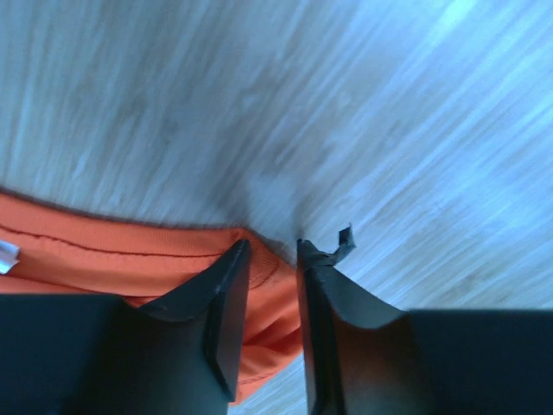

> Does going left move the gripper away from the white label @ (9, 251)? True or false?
false
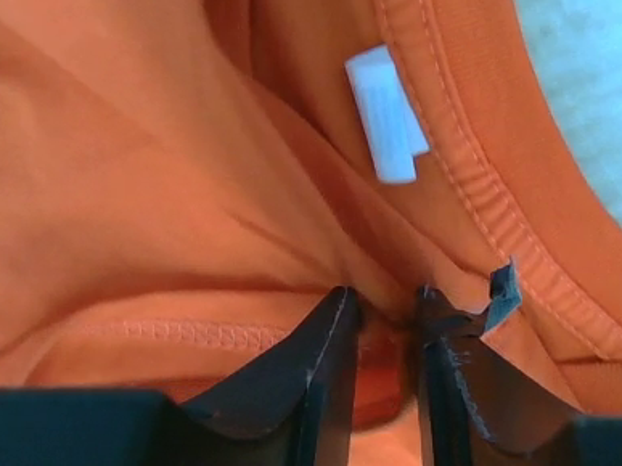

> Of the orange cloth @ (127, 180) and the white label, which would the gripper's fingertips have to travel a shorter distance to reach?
the white label
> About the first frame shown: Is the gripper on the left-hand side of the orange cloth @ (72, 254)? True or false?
false
